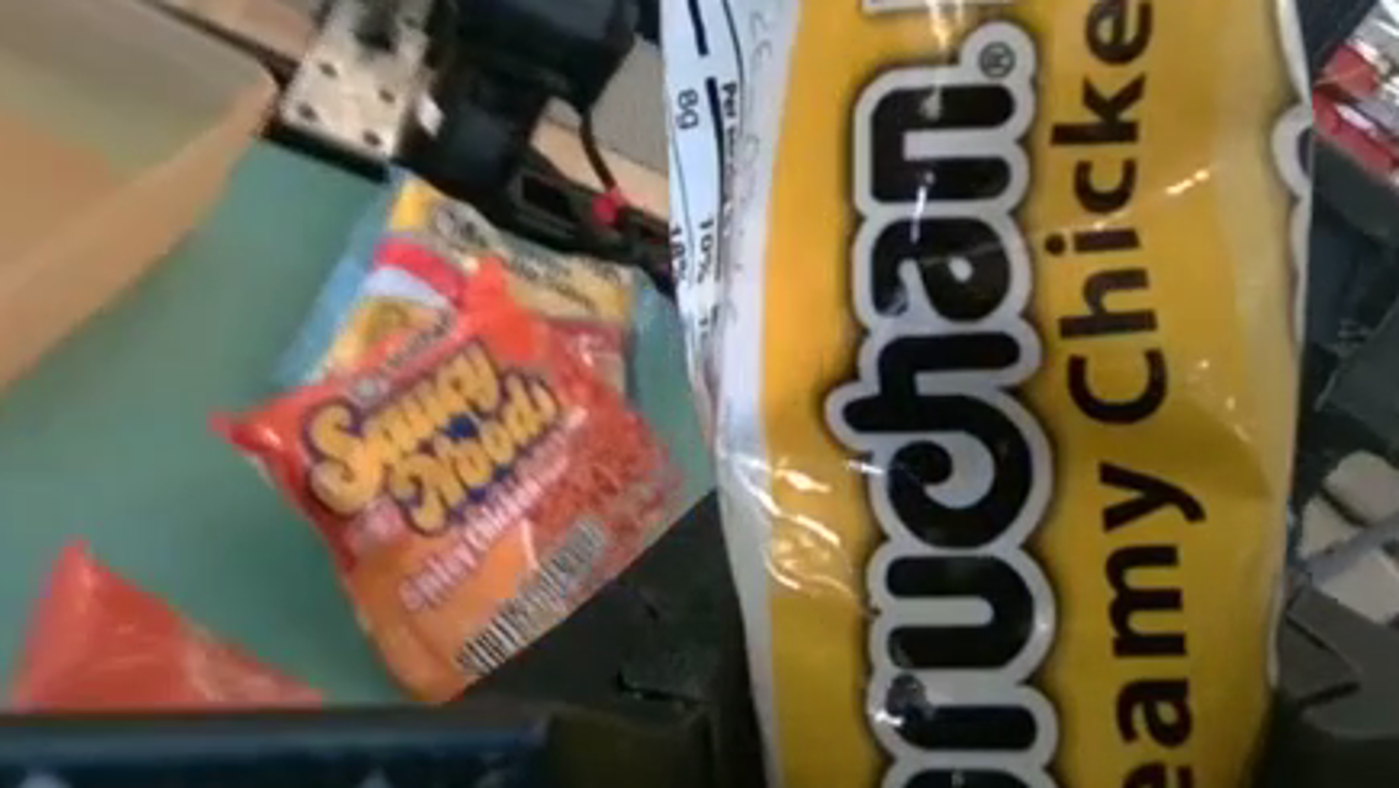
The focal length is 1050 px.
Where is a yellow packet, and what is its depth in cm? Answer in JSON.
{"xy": [992, 104], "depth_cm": 5.9}
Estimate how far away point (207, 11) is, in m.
0.545
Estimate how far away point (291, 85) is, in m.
0.520
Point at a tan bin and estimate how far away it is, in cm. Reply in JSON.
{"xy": [27, 120], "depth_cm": 40.3}
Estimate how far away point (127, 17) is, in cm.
40.8
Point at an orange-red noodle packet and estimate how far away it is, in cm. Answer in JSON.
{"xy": [471, 464], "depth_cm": 33.3}
